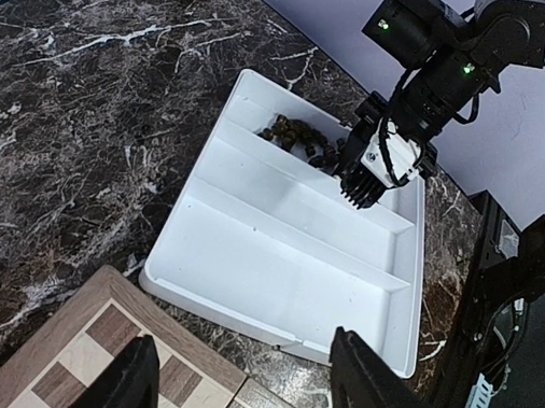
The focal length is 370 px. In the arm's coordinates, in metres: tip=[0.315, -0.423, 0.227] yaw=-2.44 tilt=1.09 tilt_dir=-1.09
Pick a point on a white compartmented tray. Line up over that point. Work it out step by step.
White compartmented tray: at (263, 251)
Spot straight below the gripper: (139, 371)
Gap right in the picture ~ 0.108 m
Gap up in the picture ~ 0.120 m
Picture right, in the arm's axes = (cos(yaw), sin(yaw)) = (cos(-2.44), sin(-2.44)) = (-0.764, -0.645)
Picture up, in the arm's axes = (-sin(yaw), cos(yaw)) = (0.645, -0.764)
Move = gap right * picture right + gap up * picture up = 0.108 * (-0.764, -0.645) + 0.120 * (0.645, -0.764) = (-0.005, -0.161) m
Goal = tip + move = (0.315, -0.423) + (-0.005, -0.161) = (0.310, -0.584) m
Length of the move = sqrt((-0.005)**2 + (-0.161)**2) = 0.161 m
Lined up before moving (within 0.02 m)? 0.161 >= 0.02, so no
